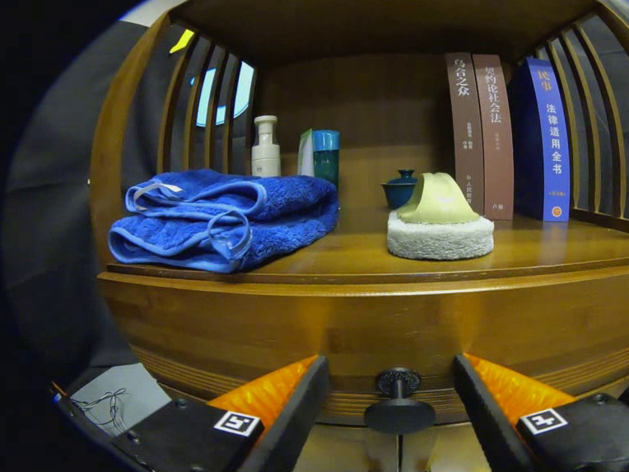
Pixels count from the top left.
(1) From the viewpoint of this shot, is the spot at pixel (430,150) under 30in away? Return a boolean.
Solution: True
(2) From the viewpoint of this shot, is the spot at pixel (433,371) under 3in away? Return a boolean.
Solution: False
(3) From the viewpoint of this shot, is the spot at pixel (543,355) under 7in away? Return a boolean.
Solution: True
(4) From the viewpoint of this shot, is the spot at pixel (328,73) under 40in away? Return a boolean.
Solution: True
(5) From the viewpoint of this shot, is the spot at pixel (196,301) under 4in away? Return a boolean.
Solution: False
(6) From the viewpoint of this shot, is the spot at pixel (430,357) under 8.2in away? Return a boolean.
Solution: True
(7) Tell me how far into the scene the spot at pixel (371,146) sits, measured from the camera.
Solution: ~17.2in.
